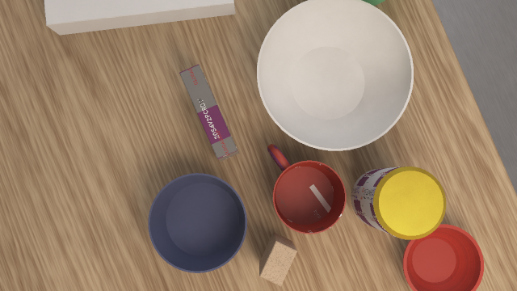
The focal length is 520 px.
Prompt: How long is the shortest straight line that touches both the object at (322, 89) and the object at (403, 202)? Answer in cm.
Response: Approx. 2.9 centimetres

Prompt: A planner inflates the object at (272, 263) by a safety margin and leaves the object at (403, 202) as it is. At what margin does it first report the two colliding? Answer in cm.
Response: Approx. 7.7 centimetres

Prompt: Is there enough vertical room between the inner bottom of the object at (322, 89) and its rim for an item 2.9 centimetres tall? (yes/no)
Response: Yes

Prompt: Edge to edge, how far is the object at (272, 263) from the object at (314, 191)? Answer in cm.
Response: Approx. 1.5 centimetres

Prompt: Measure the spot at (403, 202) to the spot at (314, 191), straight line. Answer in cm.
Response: Approx. 13.7 centimetres

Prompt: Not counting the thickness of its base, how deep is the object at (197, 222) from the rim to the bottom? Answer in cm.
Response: Approx. 4.7 centimetres

